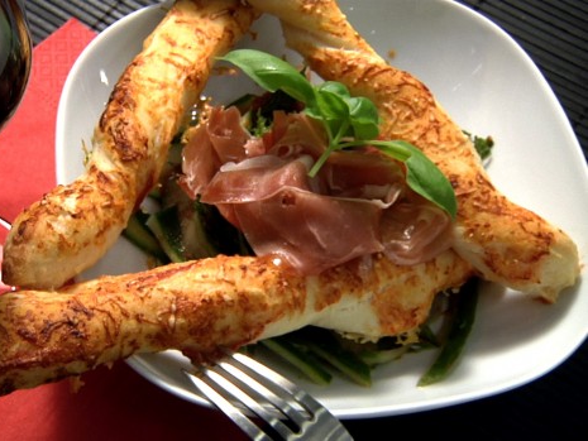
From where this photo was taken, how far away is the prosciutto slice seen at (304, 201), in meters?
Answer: 0.443
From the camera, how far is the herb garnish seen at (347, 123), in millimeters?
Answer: 437
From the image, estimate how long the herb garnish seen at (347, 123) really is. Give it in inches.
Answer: 3.5
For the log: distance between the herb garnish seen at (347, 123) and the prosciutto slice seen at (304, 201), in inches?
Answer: 1.2
